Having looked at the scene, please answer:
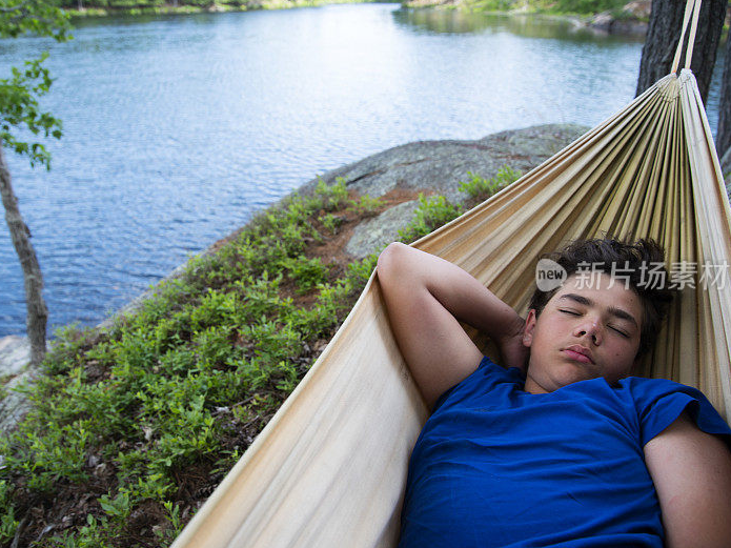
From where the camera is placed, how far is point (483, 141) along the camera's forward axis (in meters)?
5.25

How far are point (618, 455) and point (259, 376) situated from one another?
5.28 feet

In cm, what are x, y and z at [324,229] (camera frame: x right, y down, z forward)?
(-31, -33, 396)

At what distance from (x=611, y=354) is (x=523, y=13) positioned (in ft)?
118

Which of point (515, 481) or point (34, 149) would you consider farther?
point (34, 149)

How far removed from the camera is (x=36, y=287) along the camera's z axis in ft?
13.2

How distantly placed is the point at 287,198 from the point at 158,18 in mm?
30424

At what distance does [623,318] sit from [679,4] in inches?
104

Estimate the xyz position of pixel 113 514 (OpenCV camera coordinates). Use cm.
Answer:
(-89, 85, 183)

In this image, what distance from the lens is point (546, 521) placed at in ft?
3.62

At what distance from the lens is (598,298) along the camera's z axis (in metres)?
1.52

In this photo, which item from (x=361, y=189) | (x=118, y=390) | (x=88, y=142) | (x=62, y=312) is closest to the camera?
(x=118, y=390)

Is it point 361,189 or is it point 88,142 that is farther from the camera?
point 88,142

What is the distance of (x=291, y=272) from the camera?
3371mm

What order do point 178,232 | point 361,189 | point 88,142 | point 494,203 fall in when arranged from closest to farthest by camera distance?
point 494,203 → point 361,189 → point 178,232 → point 88,142

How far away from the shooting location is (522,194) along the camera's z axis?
202cm

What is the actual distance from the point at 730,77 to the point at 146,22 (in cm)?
2962

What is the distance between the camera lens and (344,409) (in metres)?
1.23

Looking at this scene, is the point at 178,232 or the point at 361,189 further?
the point at 178,232

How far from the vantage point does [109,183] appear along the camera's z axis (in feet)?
27.7

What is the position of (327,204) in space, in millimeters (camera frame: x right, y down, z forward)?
(-310, -564, 4290)

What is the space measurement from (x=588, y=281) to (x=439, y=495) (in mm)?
786

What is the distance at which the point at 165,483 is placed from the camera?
1.95 metres
